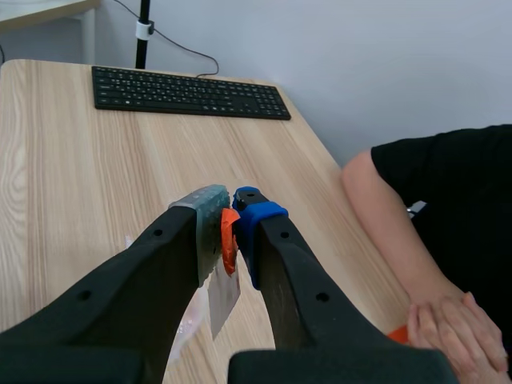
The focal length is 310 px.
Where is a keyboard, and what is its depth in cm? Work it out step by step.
Pixel: (188, 91)
Edge pixels: (92, 87), (282, 99)
Span in pixels = sqrt((282 - 92)**2 + (99 - 87)**2) = 190 px
Physical span ~ 41.2 cm
Depth = focal length * physical span / span in pixels = 310 * 41.2 / 190 = 67.2 cm
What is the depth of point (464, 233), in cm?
49.7
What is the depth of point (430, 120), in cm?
73.6
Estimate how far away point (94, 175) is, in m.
0.457
